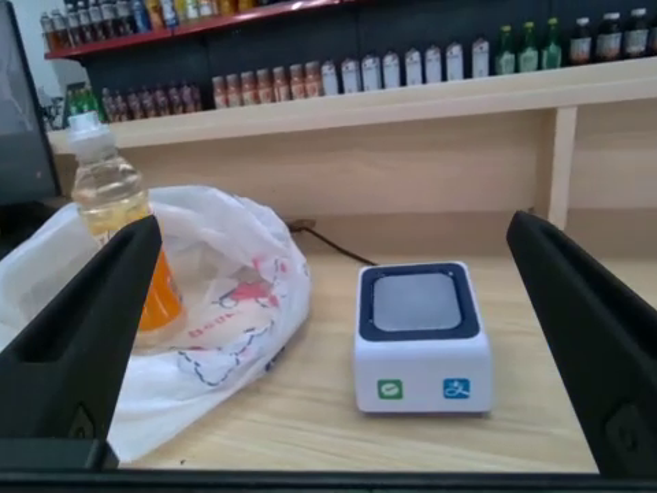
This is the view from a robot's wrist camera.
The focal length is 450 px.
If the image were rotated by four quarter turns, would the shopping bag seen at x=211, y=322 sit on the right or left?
left
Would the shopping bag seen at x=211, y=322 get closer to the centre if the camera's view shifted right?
no
